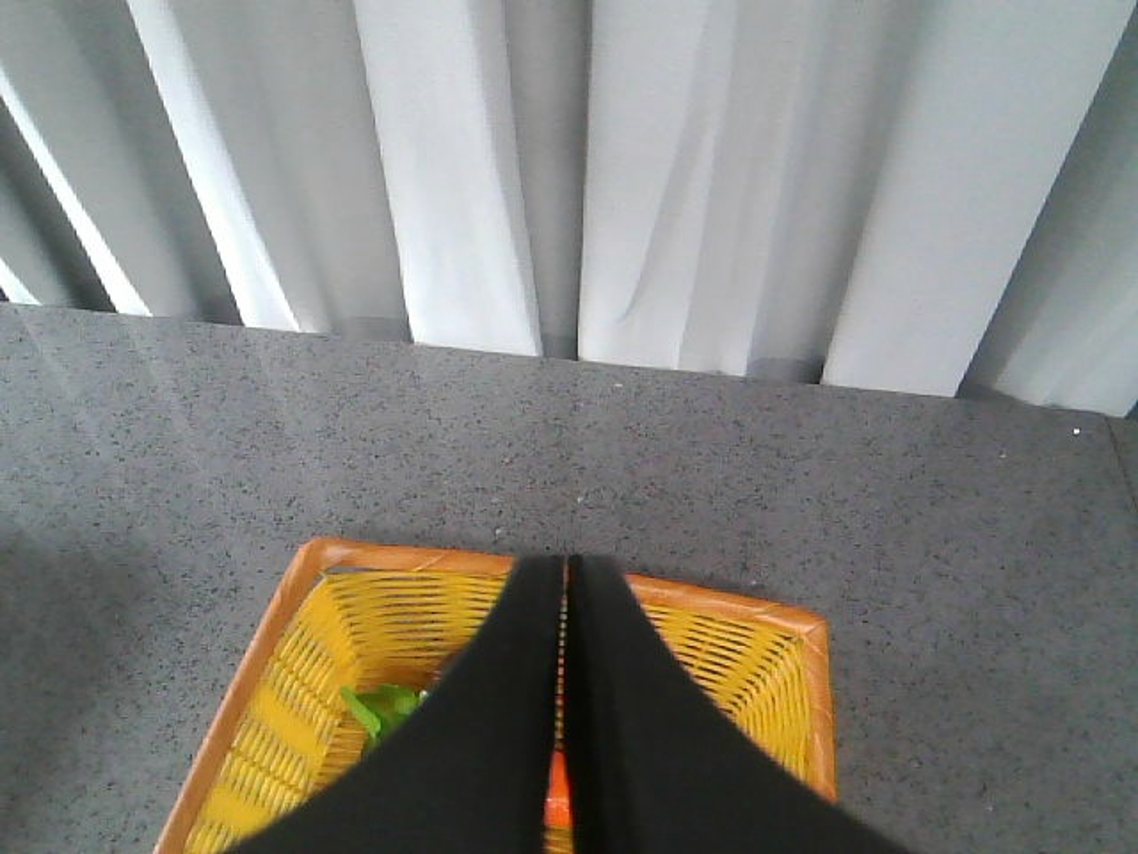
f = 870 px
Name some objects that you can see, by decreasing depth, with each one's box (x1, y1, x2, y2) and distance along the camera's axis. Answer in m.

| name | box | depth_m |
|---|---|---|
| white curtain | [0, 0, 1138, 415] | 0.508 |
| yellow storage bin | [155, 537, 836, 854] | 0.488 |

